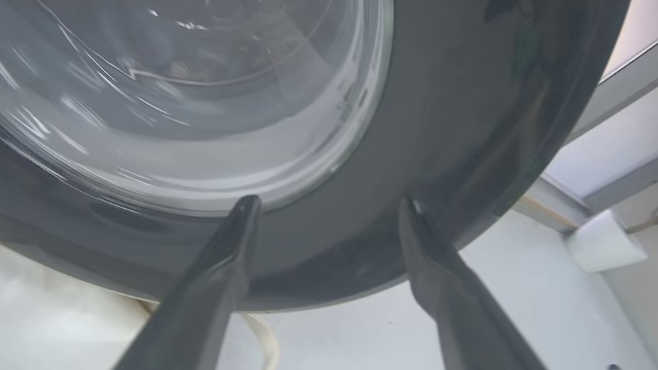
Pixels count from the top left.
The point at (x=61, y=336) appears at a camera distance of 43.1 centimeters.
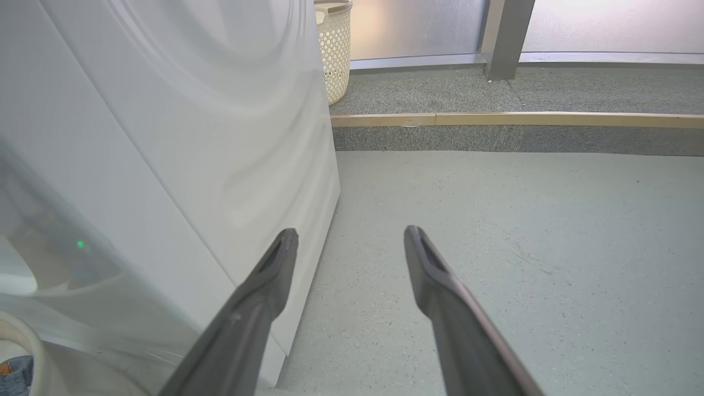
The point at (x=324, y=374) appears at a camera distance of 42.3 centimeters.
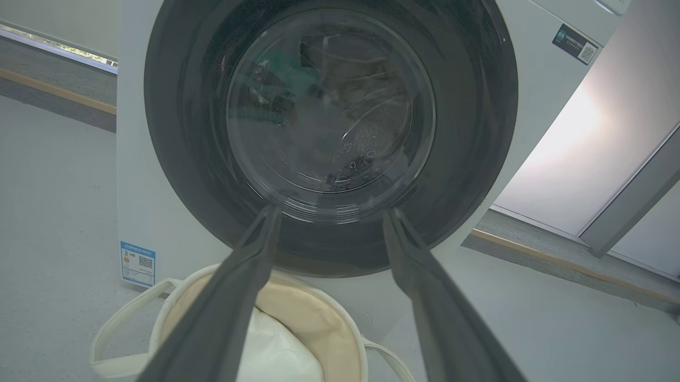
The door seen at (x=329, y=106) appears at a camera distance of 39.7 centimeters.
